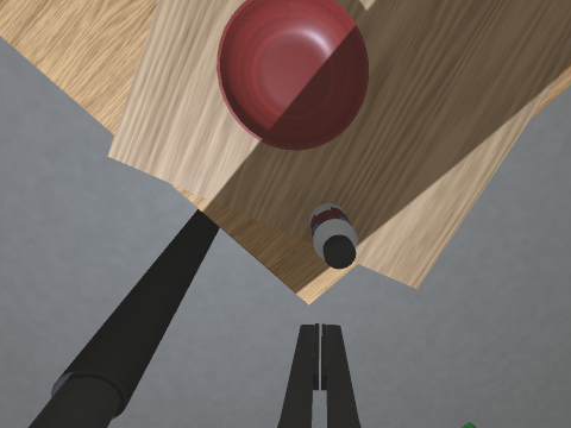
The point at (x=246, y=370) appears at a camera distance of 162 cm.
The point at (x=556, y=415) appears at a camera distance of 177 cm.
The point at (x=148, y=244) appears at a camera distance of 140 cm.
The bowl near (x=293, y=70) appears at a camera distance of 32 cm.
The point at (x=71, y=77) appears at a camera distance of 33 cm.
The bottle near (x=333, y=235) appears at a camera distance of 30 cm.
